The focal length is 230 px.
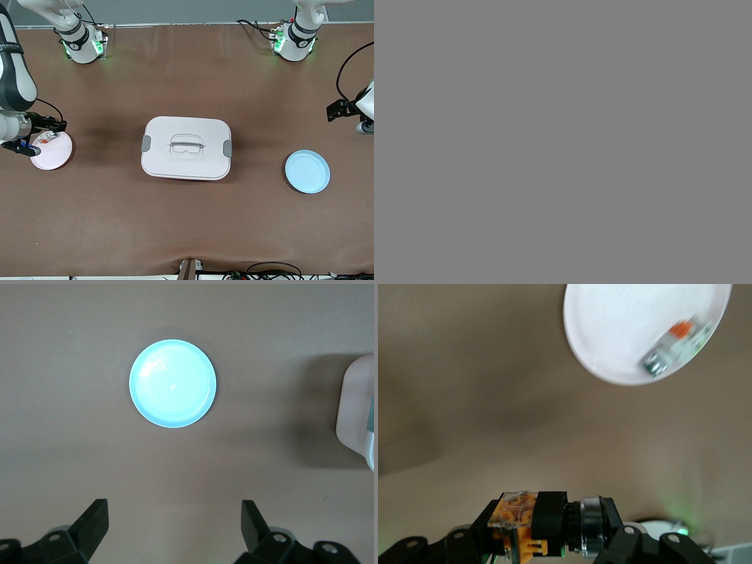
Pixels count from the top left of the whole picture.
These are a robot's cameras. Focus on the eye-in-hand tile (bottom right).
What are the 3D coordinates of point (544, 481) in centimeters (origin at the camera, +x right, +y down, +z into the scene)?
(-4.2, 11.1, 44.7)

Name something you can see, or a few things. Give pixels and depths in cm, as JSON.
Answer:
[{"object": "orange switch", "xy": [523, 539], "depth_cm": 12.0}]

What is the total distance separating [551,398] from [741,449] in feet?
1.18

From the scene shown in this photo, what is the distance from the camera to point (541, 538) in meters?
0.12

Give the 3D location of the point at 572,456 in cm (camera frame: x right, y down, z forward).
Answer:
(1.2, 5.7, 41.0)

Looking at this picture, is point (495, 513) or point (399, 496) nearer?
point (495, 513)

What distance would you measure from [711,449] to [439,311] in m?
0.48

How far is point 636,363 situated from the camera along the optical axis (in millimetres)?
308

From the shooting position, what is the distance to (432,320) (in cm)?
27.4

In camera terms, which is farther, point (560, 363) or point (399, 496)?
point (399, 496)

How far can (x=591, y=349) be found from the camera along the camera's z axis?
293 mm

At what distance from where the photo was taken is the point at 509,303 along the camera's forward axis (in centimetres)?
26.5

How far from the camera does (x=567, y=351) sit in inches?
11.80

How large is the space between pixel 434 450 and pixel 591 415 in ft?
0.93

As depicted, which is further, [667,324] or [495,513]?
[667,324]

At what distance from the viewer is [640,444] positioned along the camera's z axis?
1.305 ft

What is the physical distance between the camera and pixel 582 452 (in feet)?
1.33

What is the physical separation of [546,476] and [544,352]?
24.1 centimetres
